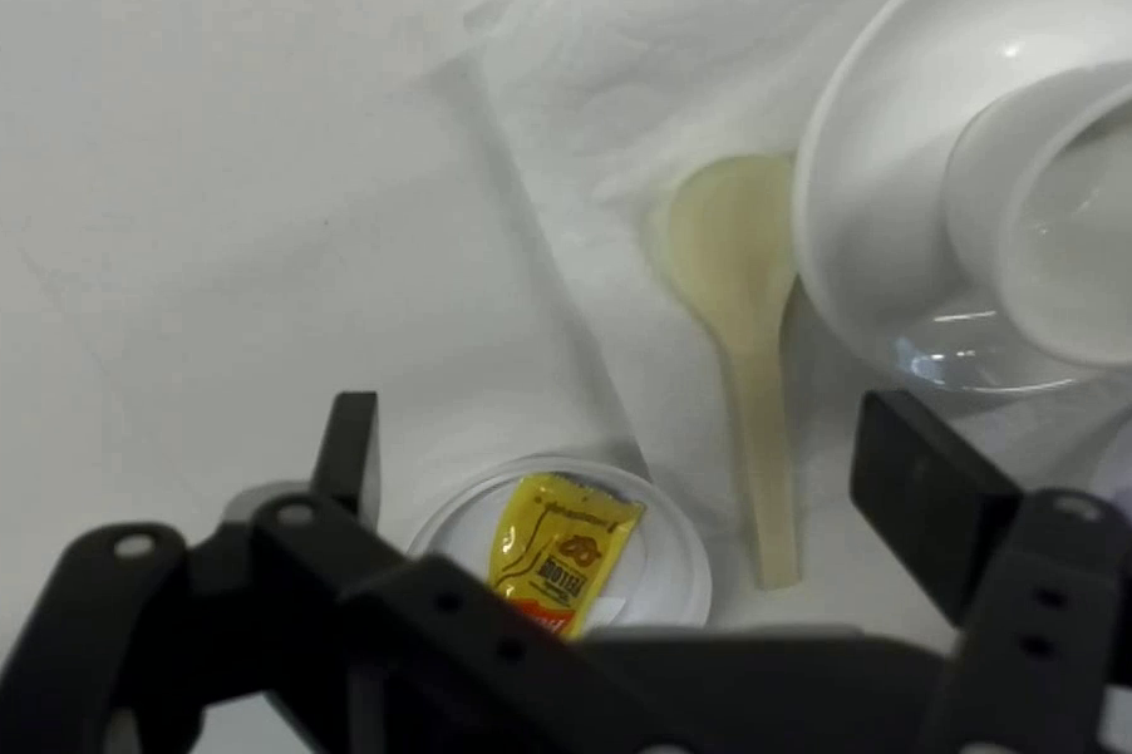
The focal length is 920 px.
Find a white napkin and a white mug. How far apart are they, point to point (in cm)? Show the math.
White napkin: at (658, 49), depth: about 22.0 cm
White mug: at (1092, 197), depth: about 21.8 cm
Offset in the image plane: about 10.8 cm
Depth offset = 22.0 - 21.8 = 0.2 cm
Straight-line distance = sqrt(offset in the image plane^2 + depth offset^2) = sqrt(10.8^2 + 0.2^2) = 10.8 cm
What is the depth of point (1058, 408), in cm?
26.4
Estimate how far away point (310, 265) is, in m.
0.24
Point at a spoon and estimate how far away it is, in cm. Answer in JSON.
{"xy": [724, 254], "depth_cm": 23.9}
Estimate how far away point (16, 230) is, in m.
0.24
